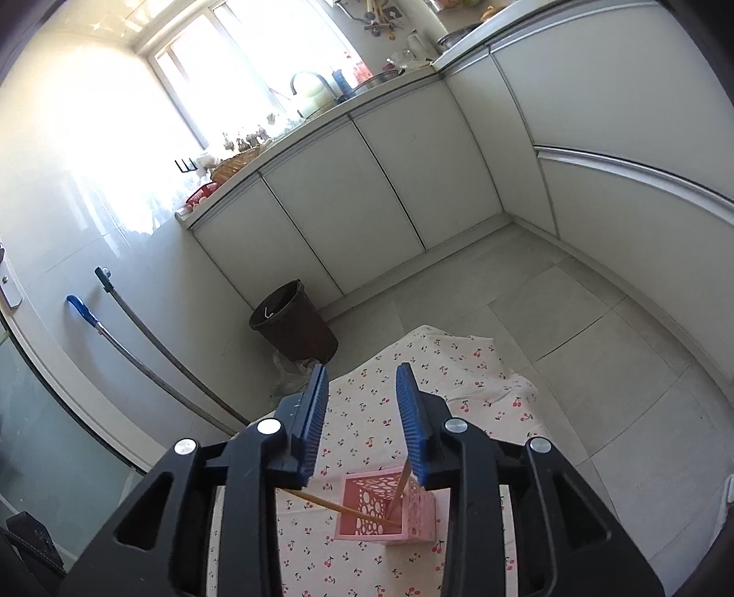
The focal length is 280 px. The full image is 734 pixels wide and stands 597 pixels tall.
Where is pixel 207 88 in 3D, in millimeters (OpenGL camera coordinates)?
(-975, 1355, -1195)

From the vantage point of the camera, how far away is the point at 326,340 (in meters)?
1.076

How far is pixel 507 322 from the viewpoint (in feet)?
2.488

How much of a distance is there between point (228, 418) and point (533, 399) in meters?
0.841

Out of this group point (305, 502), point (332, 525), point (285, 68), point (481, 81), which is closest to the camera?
point (332, 525)

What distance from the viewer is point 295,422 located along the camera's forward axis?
3.20 inches

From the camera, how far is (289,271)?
1.156 metres

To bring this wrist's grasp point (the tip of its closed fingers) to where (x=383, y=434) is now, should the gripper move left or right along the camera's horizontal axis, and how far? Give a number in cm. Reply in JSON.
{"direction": "right", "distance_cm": 3.2}

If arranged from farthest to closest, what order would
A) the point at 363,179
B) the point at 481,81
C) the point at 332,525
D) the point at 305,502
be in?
1. the point at 363,179
2. the point at 481,81
3. the point at 305,502
4. the point at 332,525

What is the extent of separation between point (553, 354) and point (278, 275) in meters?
1.043

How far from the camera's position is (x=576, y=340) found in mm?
568

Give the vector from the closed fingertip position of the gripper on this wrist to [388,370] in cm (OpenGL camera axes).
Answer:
(4.7, -8.3, -36.7)

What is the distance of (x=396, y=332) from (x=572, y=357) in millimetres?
615

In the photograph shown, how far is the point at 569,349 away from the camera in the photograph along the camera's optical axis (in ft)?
1.849

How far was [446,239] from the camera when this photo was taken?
1.145m

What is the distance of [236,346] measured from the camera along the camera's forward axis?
1010mm

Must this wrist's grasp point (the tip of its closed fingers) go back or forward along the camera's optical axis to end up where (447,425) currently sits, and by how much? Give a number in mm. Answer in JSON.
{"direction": "back", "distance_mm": 54}

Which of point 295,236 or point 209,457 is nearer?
point 209,457

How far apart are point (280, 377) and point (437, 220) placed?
89.9 cm

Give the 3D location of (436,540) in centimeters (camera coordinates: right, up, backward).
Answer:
(8.6, -27.3, -23.2)

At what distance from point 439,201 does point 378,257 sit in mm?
346

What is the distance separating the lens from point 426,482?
6.3 cm

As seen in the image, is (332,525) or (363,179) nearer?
(332,525)

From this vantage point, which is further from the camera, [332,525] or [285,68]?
[285,68]

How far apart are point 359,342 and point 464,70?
1.063 m

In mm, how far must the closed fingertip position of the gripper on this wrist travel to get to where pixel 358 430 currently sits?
338

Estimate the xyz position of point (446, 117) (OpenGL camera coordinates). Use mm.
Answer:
(322, 706, -874)
